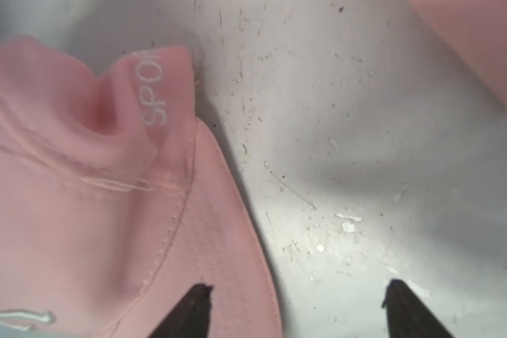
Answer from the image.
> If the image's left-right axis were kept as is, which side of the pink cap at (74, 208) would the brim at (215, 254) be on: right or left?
right
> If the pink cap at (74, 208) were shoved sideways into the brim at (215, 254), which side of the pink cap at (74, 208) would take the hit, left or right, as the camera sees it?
right
